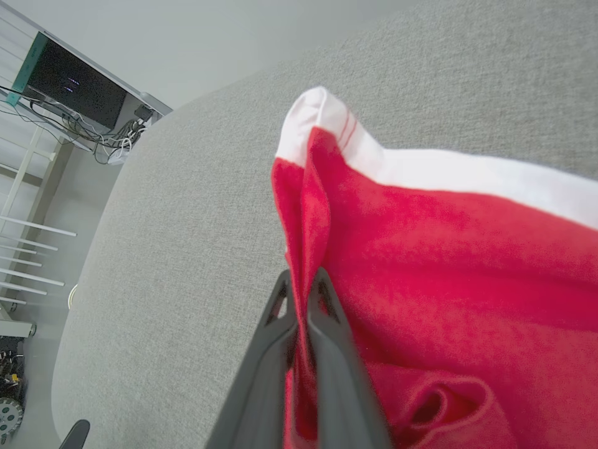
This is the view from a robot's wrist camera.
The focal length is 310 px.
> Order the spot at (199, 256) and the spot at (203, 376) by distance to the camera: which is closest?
The spot at (203, 376).
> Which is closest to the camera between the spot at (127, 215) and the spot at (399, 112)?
The spot at (399, 112).
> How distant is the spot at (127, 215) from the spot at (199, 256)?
Roughly 22.6cm.
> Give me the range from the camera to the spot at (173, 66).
Roughly 84.1cm.
